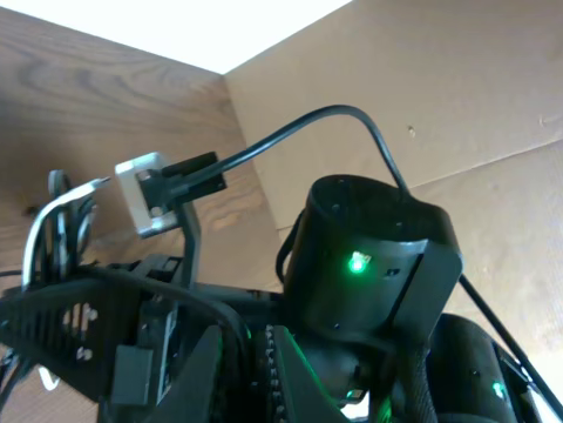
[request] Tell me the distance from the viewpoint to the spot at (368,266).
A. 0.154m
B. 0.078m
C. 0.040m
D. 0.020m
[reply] A
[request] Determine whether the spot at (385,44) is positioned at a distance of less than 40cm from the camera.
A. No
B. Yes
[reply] A
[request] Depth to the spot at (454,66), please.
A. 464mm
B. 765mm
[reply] B
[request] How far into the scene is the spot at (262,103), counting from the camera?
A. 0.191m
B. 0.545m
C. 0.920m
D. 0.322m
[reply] C
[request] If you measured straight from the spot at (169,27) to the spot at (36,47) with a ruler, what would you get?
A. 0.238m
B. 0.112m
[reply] A
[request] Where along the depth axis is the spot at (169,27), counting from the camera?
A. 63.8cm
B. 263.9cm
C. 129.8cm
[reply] A
